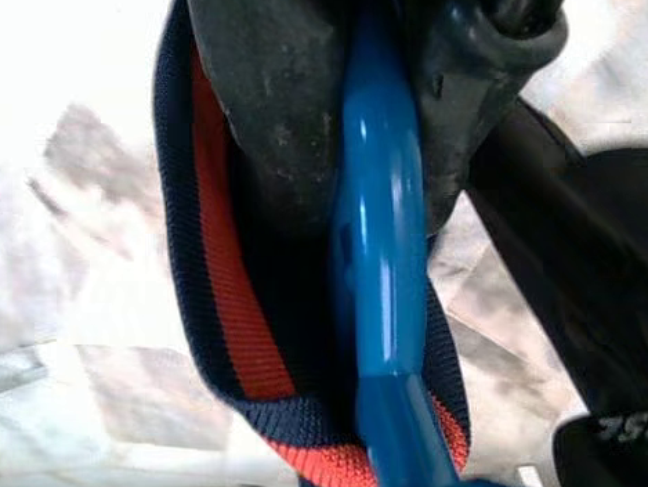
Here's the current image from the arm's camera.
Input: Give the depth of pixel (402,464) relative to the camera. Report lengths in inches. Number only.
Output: 2.7
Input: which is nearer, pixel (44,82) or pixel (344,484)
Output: pixel (344,484)
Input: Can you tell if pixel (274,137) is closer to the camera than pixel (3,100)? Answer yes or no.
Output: Yes.
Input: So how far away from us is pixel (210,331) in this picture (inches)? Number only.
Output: 2.9
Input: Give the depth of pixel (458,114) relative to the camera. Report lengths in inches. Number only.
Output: 2.4
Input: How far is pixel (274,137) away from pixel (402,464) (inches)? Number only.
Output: 1.7
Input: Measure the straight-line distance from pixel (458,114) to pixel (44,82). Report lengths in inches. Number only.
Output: 32.9
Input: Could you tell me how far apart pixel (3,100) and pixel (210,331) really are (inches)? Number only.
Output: 33.7
